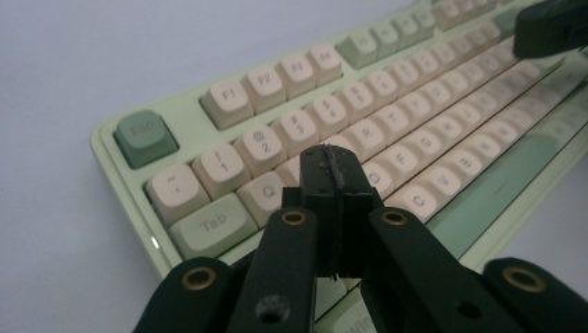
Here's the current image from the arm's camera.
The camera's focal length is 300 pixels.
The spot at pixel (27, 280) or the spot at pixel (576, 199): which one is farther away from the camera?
Looks like the spot at pixel (576, 199).
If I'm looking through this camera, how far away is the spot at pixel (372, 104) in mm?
The camera is 151mm from the spot at pixel (372, 104).
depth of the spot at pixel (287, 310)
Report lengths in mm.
47mm or so.
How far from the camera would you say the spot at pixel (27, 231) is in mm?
About 125mm from the camera.
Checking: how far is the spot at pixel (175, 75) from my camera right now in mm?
About 183mm.
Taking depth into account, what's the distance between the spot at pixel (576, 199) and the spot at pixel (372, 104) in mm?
~150mm
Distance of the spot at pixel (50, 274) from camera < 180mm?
Yes.
